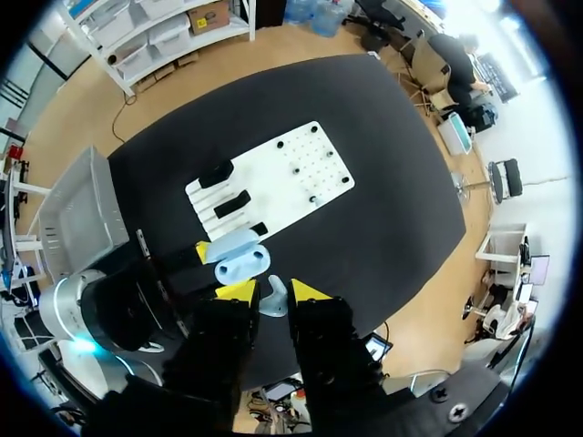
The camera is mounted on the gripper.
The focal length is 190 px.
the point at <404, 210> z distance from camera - 386 millimeters
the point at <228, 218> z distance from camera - 337 millimeters
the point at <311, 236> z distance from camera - 358 millimeters
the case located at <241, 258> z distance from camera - 158 millimeters
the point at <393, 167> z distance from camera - 389 millimeters
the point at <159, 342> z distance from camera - 302 millimeters
